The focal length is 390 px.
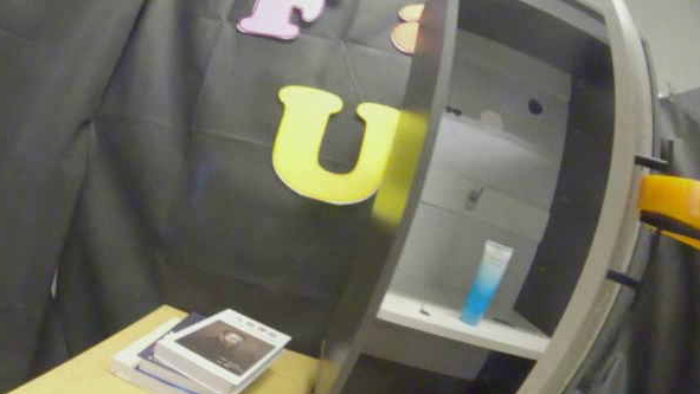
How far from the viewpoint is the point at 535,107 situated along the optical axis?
3.092ft

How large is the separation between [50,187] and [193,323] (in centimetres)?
68.9

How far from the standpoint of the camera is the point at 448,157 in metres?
0.92

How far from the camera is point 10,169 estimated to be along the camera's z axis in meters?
0.76

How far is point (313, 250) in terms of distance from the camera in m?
1.18

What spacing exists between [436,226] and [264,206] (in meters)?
0.55

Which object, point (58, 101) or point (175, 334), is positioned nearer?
point (175, 334)

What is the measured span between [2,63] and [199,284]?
104.5 cm

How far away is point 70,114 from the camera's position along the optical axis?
0.96 metres

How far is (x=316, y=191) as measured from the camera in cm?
117.9

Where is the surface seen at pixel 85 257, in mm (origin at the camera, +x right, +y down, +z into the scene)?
(-928, 232, 1087)

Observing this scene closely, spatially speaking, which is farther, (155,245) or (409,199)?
(155,245)

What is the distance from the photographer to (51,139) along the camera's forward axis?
0.90 meters

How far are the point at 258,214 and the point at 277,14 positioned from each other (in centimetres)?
86.4

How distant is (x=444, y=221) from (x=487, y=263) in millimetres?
273

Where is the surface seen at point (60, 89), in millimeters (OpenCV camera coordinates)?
(-873, -437, 904)

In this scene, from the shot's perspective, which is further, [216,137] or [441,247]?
[216,137]

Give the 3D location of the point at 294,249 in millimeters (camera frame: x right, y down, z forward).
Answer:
(-174, 186, 1174)

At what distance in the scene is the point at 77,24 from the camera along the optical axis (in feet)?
2.98

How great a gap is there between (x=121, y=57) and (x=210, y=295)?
1.07 m

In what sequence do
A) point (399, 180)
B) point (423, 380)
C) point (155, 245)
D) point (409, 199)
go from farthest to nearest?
point (155, 245)
point (423, 380)
point (399, 180)
point (409, 199)

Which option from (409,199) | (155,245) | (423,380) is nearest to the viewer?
(409,199)

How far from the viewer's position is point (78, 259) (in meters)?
1.08
